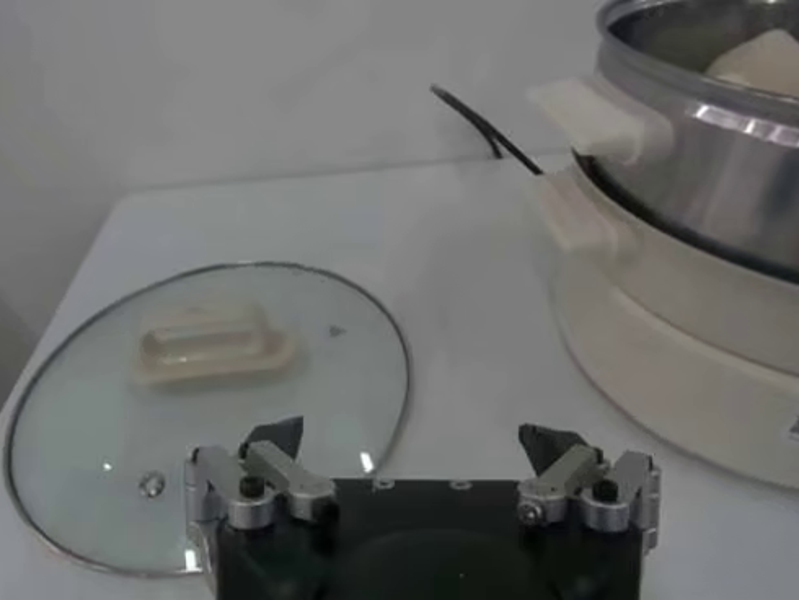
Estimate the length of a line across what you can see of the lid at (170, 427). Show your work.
Actual size ≈ 28.6 cm
Edges: (21, 513), (382, 308)
Size in pixels = √((382 - 21)² + (513 - 308)²) = 415 px
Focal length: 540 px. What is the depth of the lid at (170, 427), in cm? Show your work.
Depth = focal length · actual size / size in pixels = 540 · 28.6 / 415 = 37.2 cm
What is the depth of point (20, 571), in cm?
30.2
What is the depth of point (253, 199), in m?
0.612
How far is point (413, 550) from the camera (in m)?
0.133
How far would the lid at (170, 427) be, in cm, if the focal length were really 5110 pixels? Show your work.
Depth = focal length · actual size / size in pixels = 5110 · 28.6 / 415 = 352.2 cm
